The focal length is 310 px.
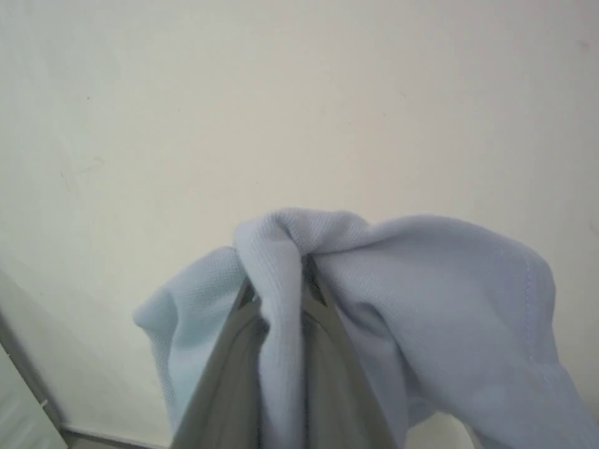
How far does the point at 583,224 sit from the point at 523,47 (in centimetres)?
22.6

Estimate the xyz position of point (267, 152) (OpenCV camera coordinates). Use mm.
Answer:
(-51, -114, 484)

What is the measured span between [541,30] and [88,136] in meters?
0.720

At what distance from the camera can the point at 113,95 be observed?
0.521 m

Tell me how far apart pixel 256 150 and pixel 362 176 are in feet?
0.562

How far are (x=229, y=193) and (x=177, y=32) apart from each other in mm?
262

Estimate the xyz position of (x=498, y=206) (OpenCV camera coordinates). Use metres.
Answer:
(0.260, -0.024, 0.405)

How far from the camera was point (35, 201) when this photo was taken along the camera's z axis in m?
0.679

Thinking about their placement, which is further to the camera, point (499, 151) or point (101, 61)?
point (101, 61)

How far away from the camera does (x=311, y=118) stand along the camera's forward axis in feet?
1.465

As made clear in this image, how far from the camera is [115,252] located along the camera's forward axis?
64.0 centimetres

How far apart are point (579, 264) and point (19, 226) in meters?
1.103

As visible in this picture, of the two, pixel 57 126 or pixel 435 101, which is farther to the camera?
pixel 57 126

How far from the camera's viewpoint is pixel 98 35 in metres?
0.494

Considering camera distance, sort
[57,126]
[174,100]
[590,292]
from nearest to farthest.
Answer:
[590,292]
[174,100]
[57,126]

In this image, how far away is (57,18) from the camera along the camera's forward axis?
48.2cm

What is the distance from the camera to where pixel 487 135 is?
15.00 inches

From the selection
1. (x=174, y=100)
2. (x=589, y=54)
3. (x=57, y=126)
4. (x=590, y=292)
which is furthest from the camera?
(x=57, y=126)

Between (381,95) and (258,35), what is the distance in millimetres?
195

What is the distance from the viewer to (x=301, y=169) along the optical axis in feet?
1.570

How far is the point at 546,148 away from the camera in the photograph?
0.364 meters

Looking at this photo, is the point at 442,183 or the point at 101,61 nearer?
the point at 442,183

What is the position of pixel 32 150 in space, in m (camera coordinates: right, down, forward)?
(-0.552, -0.152, 0.599)
